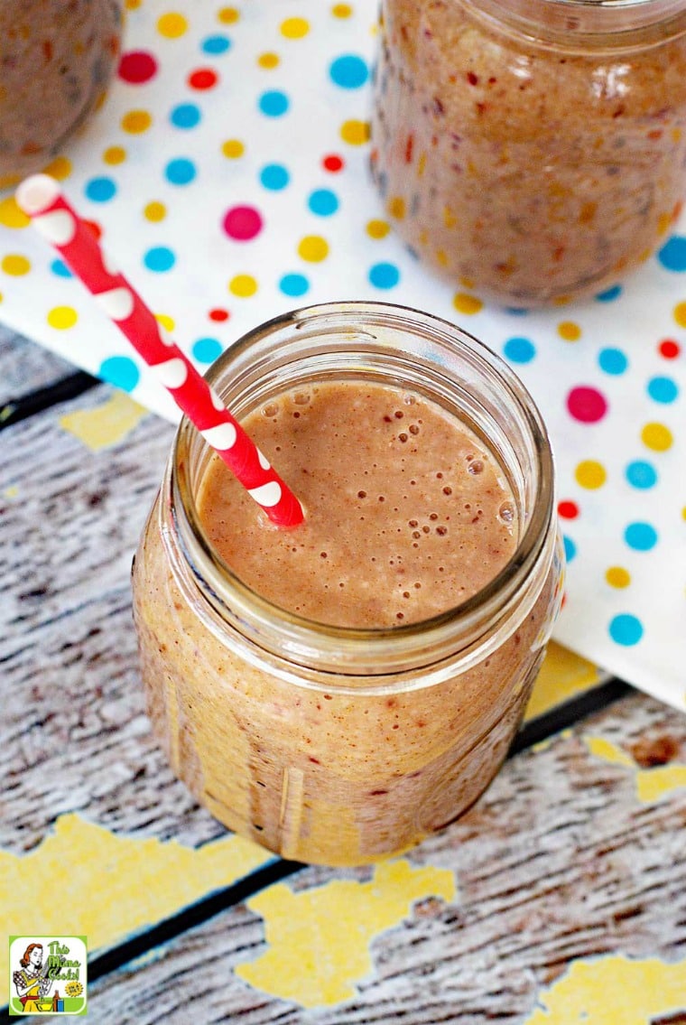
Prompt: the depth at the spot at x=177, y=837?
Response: 47.7 cm.

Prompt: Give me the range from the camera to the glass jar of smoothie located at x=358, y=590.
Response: The camera is 40.1 cm from the glass jar of smoothie located at x=358, y=590.

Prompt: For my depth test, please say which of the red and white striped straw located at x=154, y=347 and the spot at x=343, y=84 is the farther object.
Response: The spot at x=343, y=84 is the more distant one.

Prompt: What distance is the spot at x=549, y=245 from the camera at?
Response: Roughly 47.4 cm.

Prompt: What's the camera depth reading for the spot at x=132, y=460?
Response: That's 50.7 cm.

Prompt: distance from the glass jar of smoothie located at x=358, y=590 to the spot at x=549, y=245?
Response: It comes to 12.1 cm.

